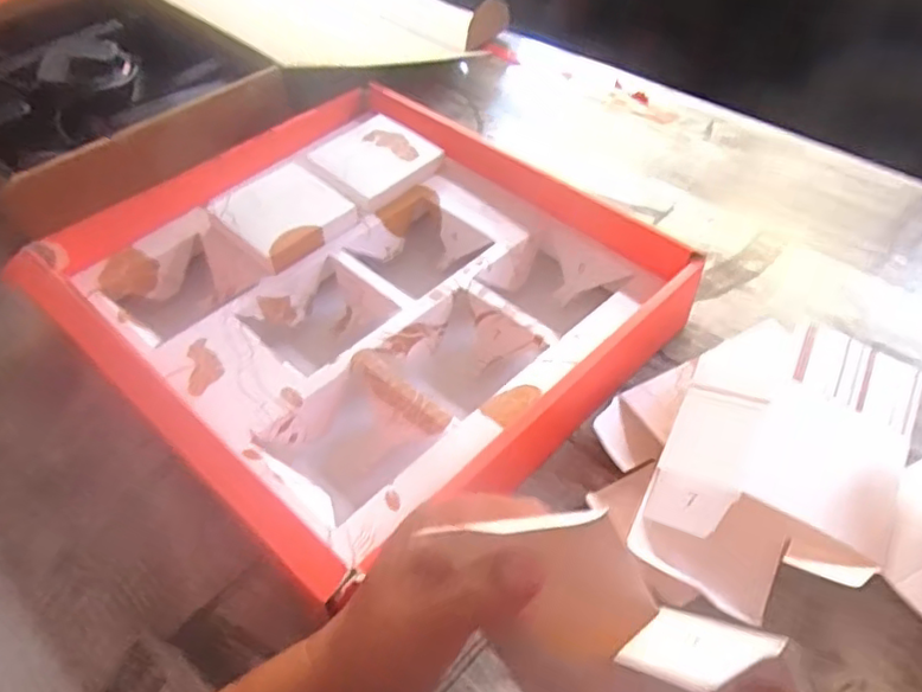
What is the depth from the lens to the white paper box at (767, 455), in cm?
42.7
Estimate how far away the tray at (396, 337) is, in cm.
53.3
